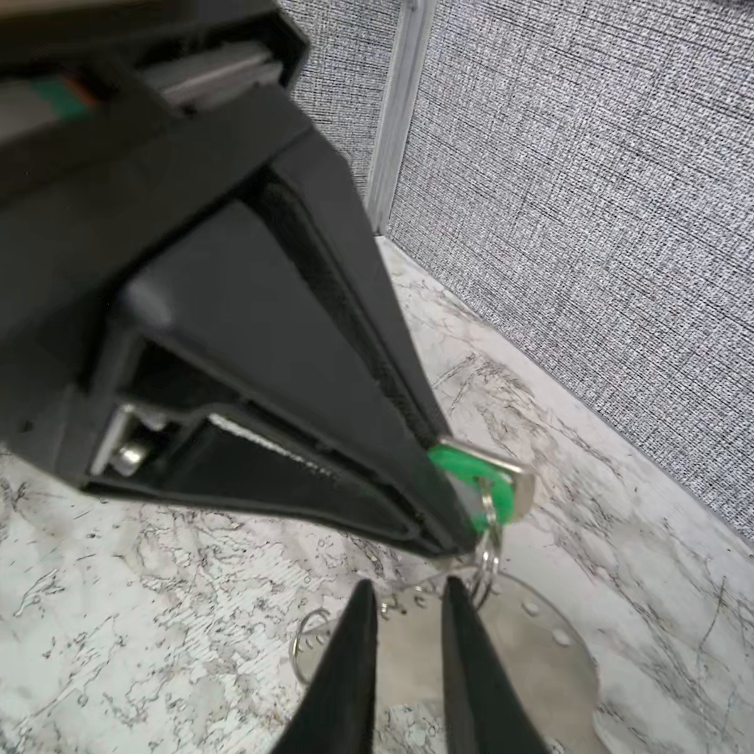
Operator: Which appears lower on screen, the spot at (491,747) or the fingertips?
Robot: the spot at (491,747)
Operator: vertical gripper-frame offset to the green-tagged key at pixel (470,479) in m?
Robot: 0.029 up
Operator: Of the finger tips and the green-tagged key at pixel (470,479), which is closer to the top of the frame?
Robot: the green-tagged key at pixel (470,479)
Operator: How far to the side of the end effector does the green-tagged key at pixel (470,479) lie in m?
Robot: 0.013 to the right
